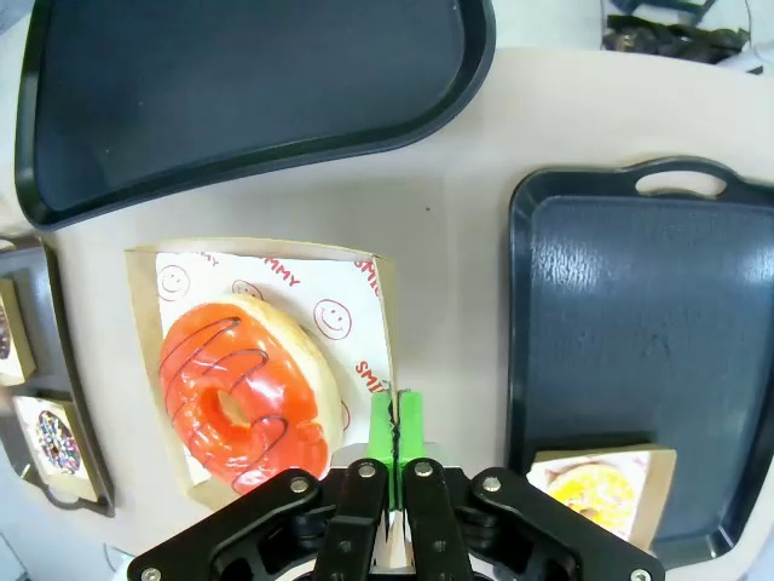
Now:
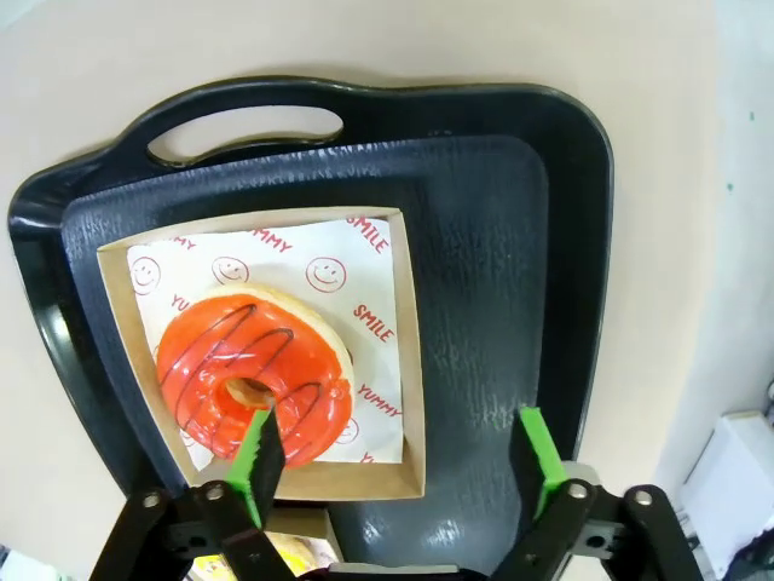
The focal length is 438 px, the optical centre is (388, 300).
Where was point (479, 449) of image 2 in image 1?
[742, 388]
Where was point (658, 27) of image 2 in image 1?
out of view
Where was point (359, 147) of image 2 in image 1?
[720, 203]
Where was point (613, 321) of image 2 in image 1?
out of view
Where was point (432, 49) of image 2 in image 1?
[745, 162]
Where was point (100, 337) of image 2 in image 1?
[539, 301]
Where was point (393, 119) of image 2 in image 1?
[740, 192]
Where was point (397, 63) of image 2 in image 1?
[733, 166]
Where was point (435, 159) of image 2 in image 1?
[746, 214]
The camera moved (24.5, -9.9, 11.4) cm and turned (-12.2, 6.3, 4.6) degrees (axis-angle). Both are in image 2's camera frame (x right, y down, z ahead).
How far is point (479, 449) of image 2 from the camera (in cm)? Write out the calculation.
Same point in image 1: (742, 388)
Lens distortion: too large to triangulate
Depth by eye ≈ 23.7 cm
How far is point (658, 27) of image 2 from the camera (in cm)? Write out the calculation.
Same point in image 1: out of view, so can't triangulate
Depth by eye ≈ 14.2 cm
